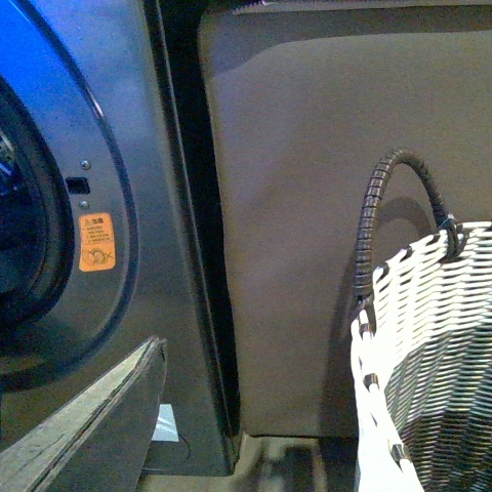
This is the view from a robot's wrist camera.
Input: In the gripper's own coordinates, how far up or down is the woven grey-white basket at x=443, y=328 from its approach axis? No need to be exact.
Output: Shift 20 centimeters down.
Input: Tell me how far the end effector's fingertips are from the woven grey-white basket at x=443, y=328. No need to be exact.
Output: 33 centimeters in a straight line.
